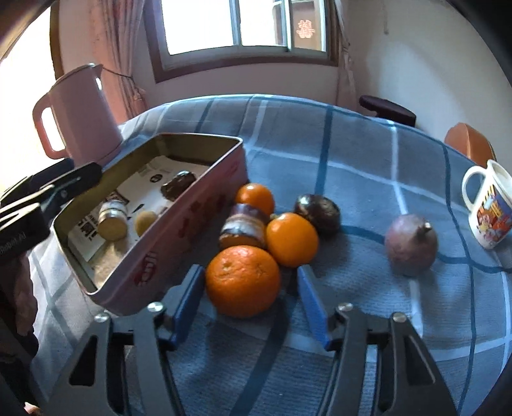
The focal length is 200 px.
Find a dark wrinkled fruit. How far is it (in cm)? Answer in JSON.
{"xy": [318, 211], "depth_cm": 14.5}
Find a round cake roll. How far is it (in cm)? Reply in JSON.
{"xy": [245, 227], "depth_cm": 13.3}
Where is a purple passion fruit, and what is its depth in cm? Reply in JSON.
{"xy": [411, 245], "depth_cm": 10.4}
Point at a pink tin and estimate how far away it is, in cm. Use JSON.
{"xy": [179, 230], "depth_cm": 14.2}
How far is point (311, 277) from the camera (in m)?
0.097
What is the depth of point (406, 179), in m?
0.199
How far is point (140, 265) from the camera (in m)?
0.112
